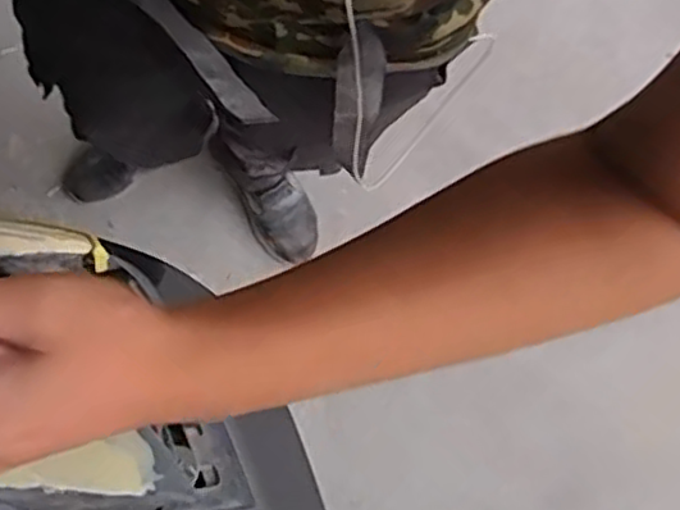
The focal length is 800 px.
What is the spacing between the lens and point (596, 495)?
4.951 ft

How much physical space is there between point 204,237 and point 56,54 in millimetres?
708

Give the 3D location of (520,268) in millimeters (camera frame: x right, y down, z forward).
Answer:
(67, 4, 352)

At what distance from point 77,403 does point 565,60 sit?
139.1 centimetres

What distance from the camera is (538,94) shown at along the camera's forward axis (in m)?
1.543

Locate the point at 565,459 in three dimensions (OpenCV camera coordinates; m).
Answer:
(0.342, 0.325, 1.499)

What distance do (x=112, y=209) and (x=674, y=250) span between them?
1090mm

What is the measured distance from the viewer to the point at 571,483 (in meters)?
1.501

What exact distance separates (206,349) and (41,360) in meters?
0.065

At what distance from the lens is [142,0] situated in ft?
1.675

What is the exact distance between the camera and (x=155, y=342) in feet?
0.980

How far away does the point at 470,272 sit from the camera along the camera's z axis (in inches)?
13.75

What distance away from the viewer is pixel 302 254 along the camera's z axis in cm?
136.2

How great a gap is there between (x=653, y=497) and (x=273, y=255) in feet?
2.382

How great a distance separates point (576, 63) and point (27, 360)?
55.58 inches

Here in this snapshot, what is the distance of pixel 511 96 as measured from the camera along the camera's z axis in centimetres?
153.4

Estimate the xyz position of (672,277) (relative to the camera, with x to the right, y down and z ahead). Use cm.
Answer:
(12.5, 0.6, 36.6)

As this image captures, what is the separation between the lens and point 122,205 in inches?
52.32
